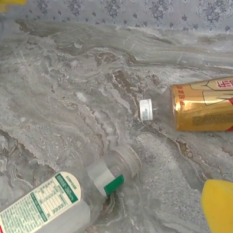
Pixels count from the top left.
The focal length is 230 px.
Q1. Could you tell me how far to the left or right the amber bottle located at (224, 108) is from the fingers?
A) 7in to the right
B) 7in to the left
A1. A

